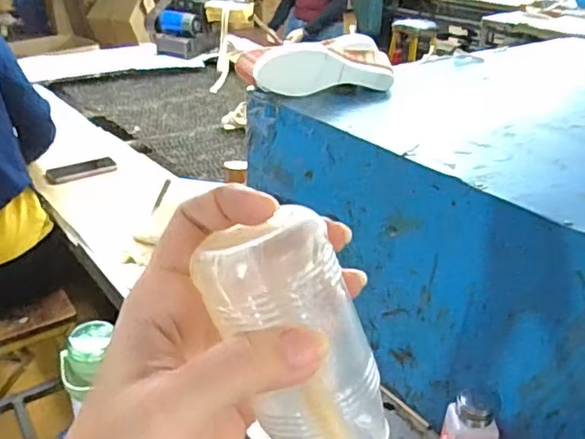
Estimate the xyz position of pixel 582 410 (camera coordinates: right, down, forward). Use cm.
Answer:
(28.9, 19.0, 58.0)

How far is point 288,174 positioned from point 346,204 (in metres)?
0.14

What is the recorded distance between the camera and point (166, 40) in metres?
2.42

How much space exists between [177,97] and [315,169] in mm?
1462

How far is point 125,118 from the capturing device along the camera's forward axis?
190.5 cm

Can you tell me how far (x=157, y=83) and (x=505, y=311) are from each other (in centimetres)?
196.2

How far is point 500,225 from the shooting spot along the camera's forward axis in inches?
23.61

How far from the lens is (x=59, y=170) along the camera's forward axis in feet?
4.79

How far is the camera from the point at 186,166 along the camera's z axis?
5.310ft

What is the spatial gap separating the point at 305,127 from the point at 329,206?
0.380 ft

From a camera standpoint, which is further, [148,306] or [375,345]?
[375,345]

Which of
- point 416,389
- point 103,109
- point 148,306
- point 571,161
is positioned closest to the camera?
point 148,306

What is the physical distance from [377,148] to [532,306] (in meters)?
0.26

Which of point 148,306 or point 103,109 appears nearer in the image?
point 148,306

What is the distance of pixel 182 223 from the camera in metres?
0.22

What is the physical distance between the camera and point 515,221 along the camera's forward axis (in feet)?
1.92

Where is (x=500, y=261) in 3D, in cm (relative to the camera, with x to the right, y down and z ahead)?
(21.9, 4.4, 61.3)

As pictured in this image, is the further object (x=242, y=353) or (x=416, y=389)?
(x=416, y=389)

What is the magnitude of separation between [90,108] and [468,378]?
168.6 cm

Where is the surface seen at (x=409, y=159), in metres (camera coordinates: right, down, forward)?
(0.137, -0.070, 0.682)

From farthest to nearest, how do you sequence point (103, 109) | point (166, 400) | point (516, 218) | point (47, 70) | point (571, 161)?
point (47, 70), point (103, 109), point (571, 161), point (516, 218), point (166, 400)

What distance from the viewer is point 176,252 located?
215mm

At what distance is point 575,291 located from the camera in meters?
0.55
